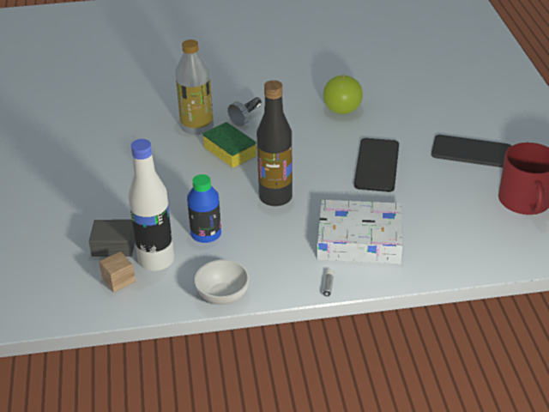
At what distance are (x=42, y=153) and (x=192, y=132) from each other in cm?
28.7

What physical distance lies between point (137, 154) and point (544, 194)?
2.271 feet

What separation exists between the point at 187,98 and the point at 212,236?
1.071 feet

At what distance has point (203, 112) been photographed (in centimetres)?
178.3

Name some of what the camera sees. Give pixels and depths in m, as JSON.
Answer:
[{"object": "bottle", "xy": [203, 210], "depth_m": 1.522}]

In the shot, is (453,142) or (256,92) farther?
(256,92)

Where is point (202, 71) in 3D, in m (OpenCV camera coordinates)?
(-0.135, -0.249, 1.733)

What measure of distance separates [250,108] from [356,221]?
1.322 feet

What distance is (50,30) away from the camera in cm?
213.7

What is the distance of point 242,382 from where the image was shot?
7.360 feet

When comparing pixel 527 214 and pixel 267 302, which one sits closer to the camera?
pixel 267 302

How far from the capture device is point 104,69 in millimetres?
2003

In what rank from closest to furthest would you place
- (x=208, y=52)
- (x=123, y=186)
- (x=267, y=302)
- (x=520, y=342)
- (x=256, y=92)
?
1. (x=267, y=302)
2. (x=123, y=186)
3. (x=256, y=92)
4. (x=208, y=52)
5. (x=520, y=342)

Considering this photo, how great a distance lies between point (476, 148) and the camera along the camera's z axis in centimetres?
174.3

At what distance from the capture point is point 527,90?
1908 millimetres

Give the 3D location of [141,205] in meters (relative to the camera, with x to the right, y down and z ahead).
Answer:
(-0.203, -0.001, 1.430)

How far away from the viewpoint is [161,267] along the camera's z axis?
59.69 inches

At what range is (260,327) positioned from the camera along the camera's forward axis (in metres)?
2.380
